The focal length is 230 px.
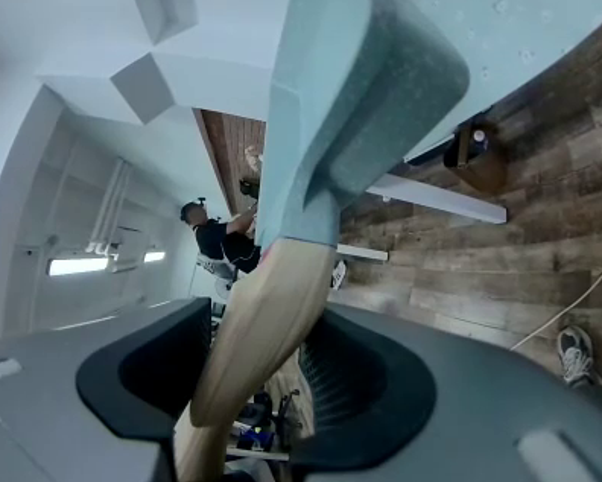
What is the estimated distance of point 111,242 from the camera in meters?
2.695

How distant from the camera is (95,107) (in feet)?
2.424

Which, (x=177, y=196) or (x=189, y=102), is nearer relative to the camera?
(x=189, y=102)

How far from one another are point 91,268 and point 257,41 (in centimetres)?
330.7

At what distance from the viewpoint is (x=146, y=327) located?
0.068 m

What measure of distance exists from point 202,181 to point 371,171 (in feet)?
10.137

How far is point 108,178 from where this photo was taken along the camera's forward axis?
2443mm

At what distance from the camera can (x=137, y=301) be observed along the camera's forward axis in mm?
4808

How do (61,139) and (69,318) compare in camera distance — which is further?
(69,318)

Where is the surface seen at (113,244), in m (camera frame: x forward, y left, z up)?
(2.754, 2.764, -0.176)

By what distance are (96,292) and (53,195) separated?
2.182 m

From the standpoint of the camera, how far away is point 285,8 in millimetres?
559

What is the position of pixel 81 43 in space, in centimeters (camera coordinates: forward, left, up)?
(46.1, 93.6, 82.7)

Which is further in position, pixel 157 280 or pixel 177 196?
pixel 157 280

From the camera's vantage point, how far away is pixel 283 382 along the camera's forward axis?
9.954 feet

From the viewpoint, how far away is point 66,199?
5.757ft

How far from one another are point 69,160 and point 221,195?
7.236ft
